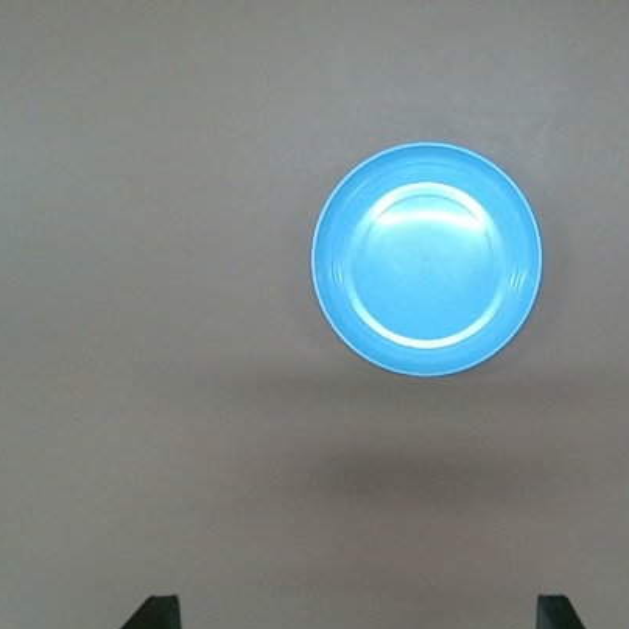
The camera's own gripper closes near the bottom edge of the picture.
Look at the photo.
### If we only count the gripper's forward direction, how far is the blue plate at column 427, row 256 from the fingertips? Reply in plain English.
The blue plate at column 427, row 256 lies ahead of the gripper tips, along the gripper axis, by 38.7 centimetres.

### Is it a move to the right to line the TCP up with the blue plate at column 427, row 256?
Yes.

